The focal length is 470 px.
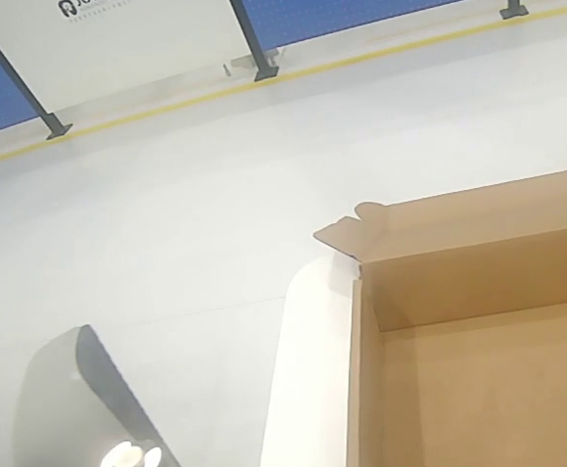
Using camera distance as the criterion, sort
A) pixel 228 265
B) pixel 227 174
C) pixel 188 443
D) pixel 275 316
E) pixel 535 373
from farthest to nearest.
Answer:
1. pixel 227 174
2. pixel 228 265
3. pixel 275 316
4. pixel 188 443
5. pixel 535 373

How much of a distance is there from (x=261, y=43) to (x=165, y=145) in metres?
0.884

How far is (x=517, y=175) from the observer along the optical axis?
1636 mm

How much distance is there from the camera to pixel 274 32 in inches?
123.37

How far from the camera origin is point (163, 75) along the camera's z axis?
3.408 metres

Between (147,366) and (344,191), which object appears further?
(344,191)

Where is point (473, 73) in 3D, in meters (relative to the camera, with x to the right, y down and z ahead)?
(0.931, -0.801, 2.351)

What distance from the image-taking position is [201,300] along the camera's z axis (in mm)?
1777

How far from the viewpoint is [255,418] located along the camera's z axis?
1297 millimetres

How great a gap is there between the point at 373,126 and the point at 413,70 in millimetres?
553

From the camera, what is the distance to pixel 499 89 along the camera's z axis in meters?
2.138

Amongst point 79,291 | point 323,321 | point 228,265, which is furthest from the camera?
point 79,291

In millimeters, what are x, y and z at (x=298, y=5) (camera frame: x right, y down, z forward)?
(101, -1295, 3009)

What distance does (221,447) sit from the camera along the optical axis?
1.267m

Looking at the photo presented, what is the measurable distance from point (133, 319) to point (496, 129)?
1.607m

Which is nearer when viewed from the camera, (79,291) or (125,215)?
(79,291)

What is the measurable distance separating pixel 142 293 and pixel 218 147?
1.016 metres

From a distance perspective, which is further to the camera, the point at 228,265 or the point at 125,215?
the point at 125,215

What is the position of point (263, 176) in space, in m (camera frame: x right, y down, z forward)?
(-0.080, -0.250, 2.288)

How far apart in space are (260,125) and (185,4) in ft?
3.043

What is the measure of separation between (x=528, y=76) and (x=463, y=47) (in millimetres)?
557

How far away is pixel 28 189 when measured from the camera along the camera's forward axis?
3138mm

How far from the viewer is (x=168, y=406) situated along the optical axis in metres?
1.450
